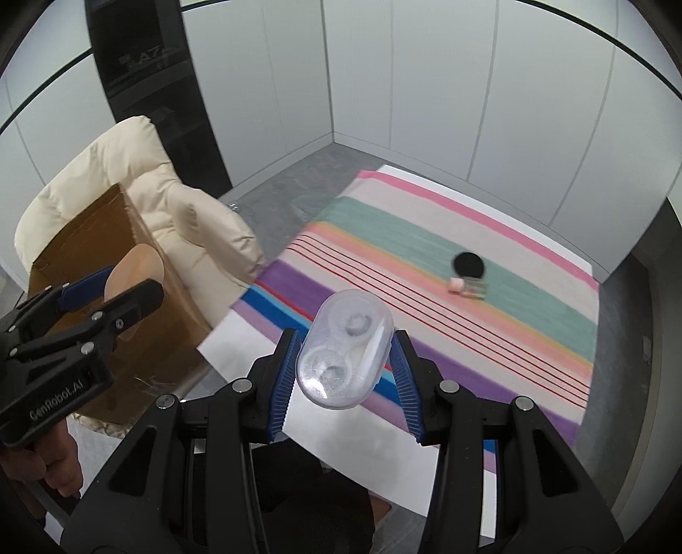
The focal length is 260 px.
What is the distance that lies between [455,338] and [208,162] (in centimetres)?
120.1

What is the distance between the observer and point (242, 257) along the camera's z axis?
408 millimetres

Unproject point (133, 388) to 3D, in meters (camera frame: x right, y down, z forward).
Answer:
(-0.306, 0.176, 0.264)

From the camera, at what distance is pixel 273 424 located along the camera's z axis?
0.221 feet

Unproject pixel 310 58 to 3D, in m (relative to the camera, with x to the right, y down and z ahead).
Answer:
(-0.165, -1.124, 1.066)

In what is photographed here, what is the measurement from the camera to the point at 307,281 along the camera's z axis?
0.397 metres

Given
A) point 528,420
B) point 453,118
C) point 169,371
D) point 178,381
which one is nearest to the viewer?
point 528,420

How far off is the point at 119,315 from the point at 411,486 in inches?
12.71

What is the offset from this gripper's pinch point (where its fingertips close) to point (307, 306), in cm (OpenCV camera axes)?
(-4.9, 1.7, 24.2)

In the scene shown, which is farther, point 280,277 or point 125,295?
point 280,277

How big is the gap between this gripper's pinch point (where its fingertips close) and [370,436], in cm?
21.0

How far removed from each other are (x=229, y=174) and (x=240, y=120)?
27.6cm

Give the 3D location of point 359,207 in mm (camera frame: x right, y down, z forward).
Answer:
(35, -117, 492)

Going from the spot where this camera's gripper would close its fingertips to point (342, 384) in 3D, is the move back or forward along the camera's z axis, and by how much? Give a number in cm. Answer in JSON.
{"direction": "back", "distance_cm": 2.5}

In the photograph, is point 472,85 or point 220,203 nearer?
point 220,203

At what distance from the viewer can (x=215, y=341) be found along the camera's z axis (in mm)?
342

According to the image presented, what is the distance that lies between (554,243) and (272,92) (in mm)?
1305

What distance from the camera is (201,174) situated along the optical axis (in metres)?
1.041

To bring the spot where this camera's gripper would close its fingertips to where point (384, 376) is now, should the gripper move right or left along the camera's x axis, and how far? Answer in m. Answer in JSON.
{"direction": "right", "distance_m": 0.052}

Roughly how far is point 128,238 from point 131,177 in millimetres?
188

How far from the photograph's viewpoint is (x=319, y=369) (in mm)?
110

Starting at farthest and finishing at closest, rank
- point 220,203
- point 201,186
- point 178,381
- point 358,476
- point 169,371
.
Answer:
1. point 201,186
2. point 220,203
3. point 178,381
4. point 169,371
5. point 358,476

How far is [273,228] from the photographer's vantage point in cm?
114.1

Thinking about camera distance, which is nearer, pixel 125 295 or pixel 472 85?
pixel 125 295

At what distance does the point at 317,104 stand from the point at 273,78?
36.4 cm

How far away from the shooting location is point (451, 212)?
474mm

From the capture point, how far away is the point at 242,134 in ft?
3.568
